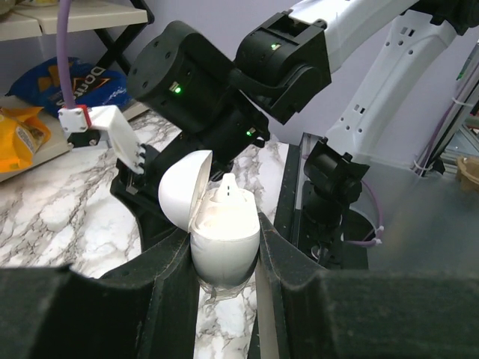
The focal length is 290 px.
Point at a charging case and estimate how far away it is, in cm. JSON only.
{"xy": [220, 217], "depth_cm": 10.4}
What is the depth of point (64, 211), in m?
0.456
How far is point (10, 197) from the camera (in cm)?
45.9
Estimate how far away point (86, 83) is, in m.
0.655
